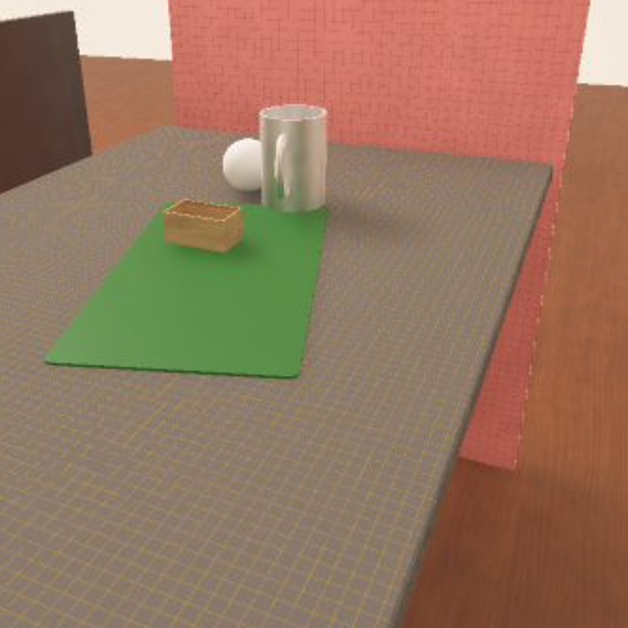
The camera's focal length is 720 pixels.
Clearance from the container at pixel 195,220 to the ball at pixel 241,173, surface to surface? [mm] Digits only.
125
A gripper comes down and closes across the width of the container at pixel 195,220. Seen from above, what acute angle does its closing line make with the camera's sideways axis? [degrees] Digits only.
68
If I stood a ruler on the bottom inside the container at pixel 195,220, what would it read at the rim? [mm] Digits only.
34
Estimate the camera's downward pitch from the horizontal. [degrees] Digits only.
28
